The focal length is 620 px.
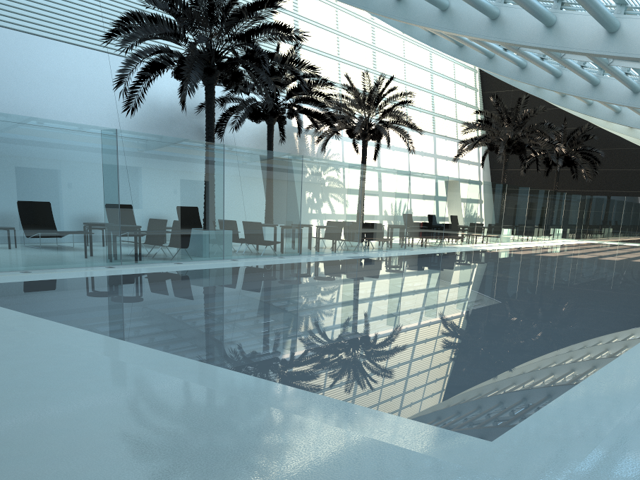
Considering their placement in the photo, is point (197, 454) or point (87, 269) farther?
point (87, 269)

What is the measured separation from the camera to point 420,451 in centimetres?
348

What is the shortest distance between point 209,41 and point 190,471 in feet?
42.6

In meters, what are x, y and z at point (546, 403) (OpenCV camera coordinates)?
(1.76, 1.25, 4.62)

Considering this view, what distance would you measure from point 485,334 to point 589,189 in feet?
116

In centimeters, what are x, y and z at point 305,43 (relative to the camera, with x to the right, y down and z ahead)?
(-61, -836, 2889)

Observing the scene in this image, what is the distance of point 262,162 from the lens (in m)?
15.9

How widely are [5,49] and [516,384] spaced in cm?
1761

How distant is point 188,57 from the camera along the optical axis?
14.3 meters

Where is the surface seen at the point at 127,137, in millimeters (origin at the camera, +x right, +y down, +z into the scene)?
(-3820, -1983, 12837)

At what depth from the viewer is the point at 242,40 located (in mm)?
14923

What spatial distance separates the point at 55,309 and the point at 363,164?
12893 millimetres

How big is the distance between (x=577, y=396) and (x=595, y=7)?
235 inches

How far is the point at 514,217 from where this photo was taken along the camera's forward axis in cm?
2936

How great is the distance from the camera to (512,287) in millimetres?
12256

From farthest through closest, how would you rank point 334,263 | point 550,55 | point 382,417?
point 334,263 → point 550,55 → point 382,417

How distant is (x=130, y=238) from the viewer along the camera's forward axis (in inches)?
509

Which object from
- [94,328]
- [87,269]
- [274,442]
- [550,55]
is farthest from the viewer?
[550,55]

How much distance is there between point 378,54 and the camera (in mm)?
33664

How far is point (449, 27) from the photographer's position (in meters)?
11.4

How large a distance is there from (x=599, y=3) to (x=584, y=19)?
126 centimetres

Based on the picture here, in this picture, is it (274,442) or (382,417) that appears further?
(382,417)

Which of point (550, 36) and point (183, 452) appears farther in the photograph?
point (550, 36)
